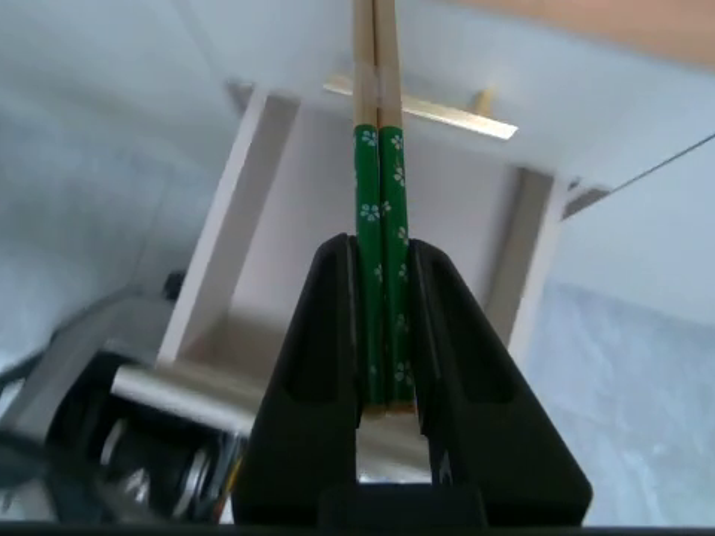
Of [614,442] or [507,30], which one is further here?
[614,442]

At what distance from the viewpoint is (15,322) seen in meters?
0.985

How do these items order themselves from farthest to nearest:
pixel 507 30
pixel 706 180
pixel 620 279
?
1. pixel 620 279
2. pixel 706 180
3. pixel 507 30

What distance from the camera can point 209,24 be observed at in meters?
0.348

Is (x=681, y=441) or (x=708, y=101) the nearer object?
(x=708, y=101)

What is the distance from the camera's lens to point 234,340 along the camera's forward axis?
2.037 ft

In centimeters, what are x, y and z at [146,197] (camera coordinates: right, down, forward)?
(-42.8, -14.4, 97.7)

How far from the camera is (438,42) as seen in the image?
0.301 metres

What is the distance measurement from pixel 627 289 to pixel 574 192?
45.3cm

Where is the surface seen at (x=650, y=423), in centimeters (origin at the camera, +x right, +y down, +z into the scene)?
(56.1, 29.9, 94.7)

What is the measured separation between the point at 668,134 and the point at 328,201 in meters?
0.378

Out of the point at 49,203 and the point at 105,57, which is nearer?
the point at 105,57

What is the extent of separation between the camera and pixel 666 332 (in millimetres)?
942

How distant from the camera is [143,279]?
97.8cm

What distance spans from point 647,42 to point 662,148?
0.142 metres

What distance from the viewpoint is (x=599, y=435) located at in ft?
3.116

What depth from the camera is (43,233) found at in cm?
98.9

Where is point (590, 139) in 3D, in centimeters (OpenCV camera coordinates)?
(17.8, -9.9, 37.7)

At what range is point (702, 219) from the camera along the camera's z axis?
1.567ft

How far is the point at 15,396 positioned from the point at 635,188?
89.3 centimetres

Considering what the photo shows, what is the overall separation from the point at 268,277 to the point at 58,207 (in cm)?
64.0

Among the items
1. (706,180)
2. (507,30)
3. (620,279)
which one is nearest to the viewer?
(507,30)

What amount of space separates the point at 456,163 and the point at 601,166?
0.228 meters
